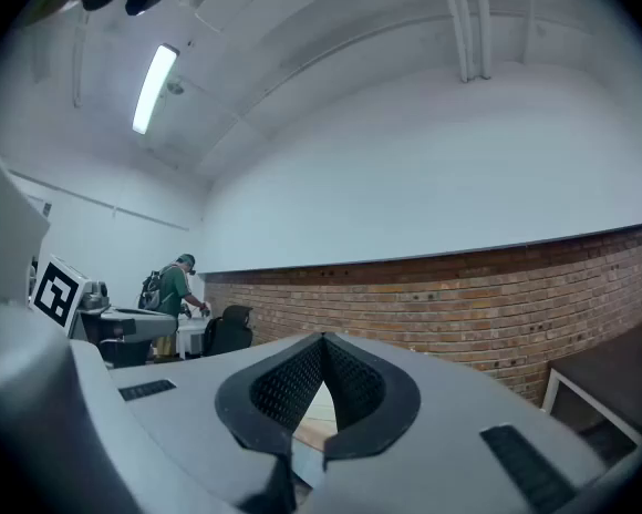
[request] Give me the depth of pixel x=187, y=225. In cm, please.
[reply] ~238.2 cm.
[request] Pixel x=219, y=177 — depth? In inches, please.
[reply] ~99.1 in.
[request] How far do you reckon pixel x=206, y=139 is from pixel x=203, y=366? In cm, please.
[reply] ~283.9 cm.
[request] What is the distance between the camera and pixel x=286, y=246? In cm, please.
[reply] ~132.8 cm.
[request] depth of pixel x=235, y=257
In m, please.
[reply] ~1.739 m.
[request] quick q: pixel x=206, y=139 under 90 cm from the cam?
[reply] No.
